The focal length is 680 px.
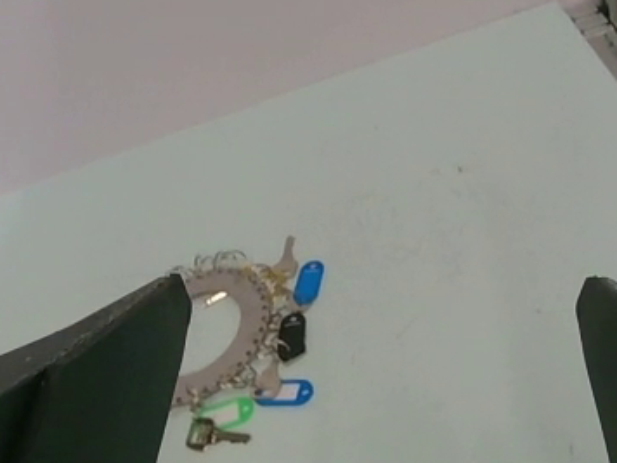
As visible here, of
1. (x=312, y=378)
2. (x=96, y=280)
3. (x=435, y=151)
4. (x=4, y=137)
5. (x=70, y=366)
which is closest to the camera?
(x=70, y=366)

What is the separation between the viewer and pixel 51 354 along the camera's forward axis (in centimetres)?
10.3

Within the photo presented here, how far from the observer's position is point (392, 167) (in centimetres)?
64.4

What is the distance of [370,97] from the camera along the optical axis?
2.400 ft

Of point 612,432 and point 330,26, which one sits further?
point 330,26

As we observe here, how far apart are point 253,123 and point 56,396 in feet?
2.298

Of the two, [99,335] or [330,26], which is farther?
[330,26]

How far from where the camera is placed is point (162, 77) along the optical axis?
789mm

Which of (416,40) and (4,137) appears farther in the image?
(4,137)

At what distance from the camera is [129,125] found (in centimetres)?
83.3

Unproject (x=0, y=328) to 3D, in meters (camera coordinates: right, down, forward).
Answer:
(-0.301, 0.095, 0.706)

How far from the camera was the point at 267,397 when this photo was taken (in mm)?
522

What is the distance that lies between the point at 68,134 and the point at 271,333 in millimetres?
423

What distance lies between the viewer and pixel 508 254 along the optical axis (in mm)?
524

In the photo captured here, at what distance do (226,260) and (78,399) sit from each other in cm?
54.4

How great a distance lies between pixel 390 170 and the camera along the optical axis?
641 millimetres

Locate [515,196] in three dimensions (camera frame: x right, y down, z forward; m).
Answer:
(0.177, -0.030, 0.562)

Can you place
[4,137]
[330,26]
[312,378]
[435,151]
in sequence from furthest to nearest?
[4,137], [330,26], [435,151], [312,378]

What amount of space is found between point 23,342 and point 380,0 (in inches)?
19.77

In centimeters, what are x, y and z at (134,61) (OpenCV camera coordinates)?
(-19.2, -19.0, 77.6)

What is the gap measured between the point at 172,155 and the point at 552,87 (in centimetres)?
42.8

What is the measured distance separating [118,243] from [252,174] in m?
0.154

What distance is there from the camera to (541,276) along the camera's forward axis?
0.499 metres
